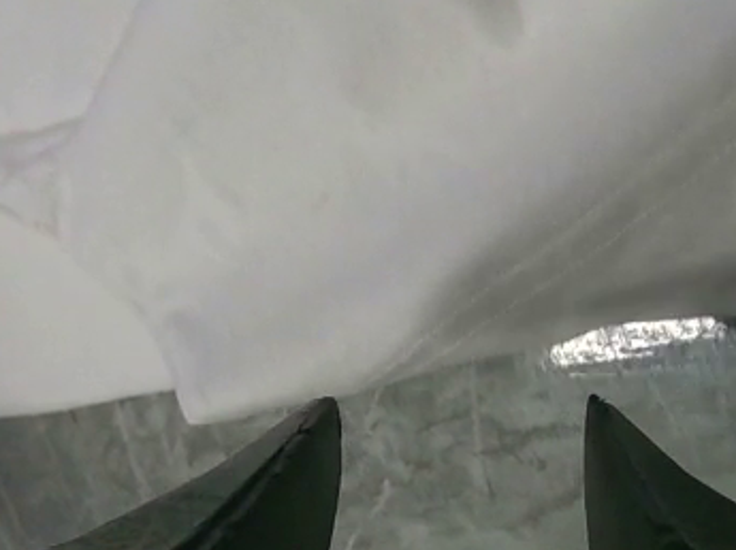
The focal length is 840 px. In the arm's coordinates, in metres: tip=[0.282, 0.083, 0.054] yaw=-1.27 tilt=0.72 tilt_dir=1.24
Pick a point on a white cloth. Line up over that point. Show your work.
White cloth: pixel (242, 109)
Where the gripper would land: (582, 328)
Offset right in the picture ~ -0.082 m
Offset up in the picture ~ 0.039 m
Picture right, in the arm's axes = (cos(yaw), sin(yaw)) = (cos(-1.27), sin(-1.27)) = (0.296, -0.955)
Picture up, in the arm's axes = (-sin(yaw), cos(yaw)) = (0.955, 0.296)
Move = offset right * picture right + offset up * picture up = -0.082 * (0.296, -0.955) + 0.039 * (0.955, 0.296) = (0.013, 0.090) m
Goal = tip + move = (0.282, 0.083) + (0.013, 0.090) = (0.295, 0.173) m
Distance to move = sqrt(0.013**2 + 0.090**2) = 0.091 m
Already lined up (within 0.02 m)? 0.091 >= 0.02, so no
